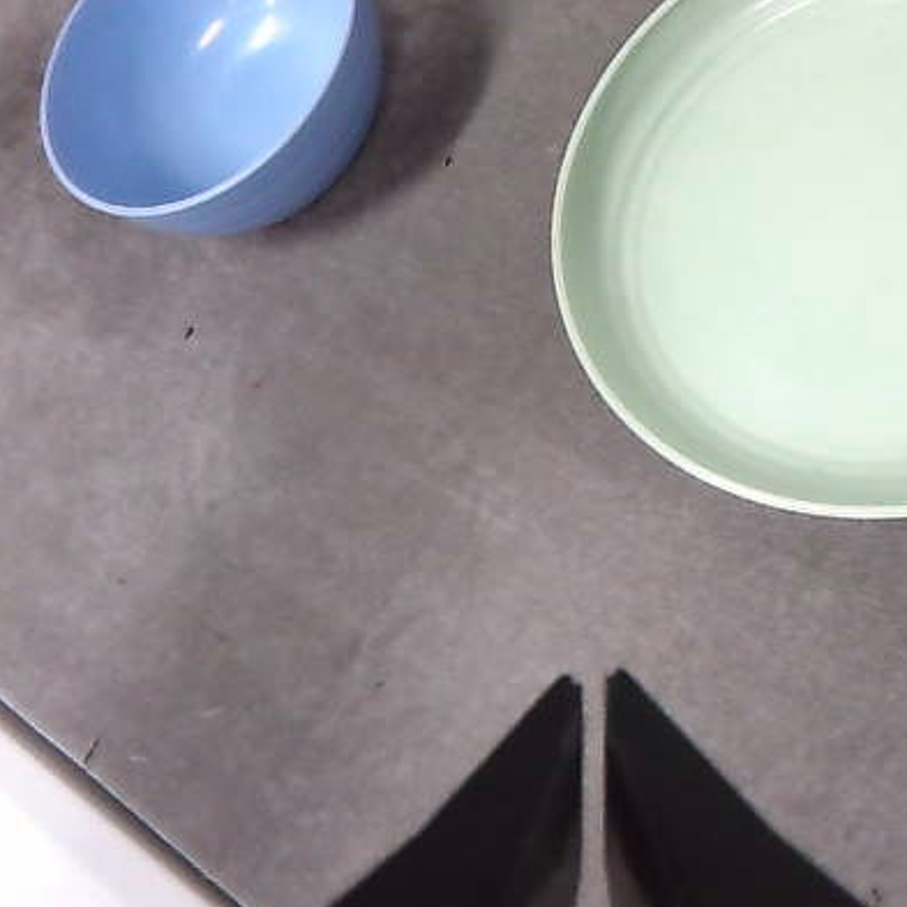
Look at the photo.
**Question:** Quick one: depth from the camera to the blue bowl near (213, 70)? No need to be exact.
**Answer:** Approximately 43 centimetres

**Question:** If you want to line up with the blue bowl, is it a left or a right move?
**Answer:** Left

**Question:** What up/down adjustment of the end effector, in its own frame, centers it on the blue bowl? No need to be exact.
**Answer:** Up 7 centimetres

